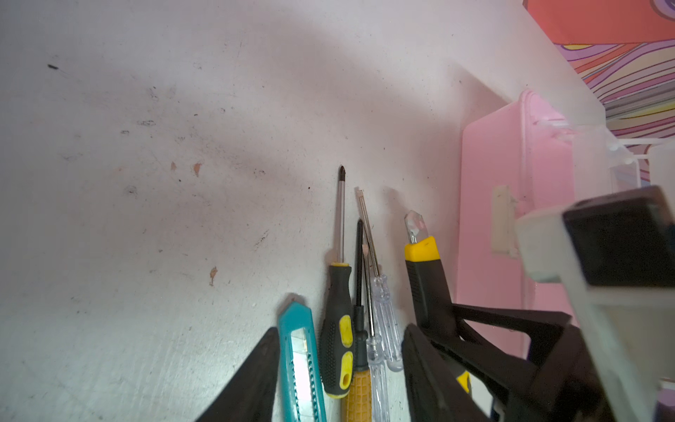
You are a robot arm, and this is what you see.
Which is the more faraway one, point (121, 133) or the teal knife at (301, 361)?
=> The teal knife at (301, 361)
Which is the more faraway one, point (465, 131) or point (262, 79)?
=> Point (465, 131)
I want to know how far point (213, 51) is from the camera. A rough figure will do.
=> Approx. 16 cm
Calculate the distance from the teal knife at (301, 361) to point (261, 87). A rough figure will do.
=> Approx. 19 cm
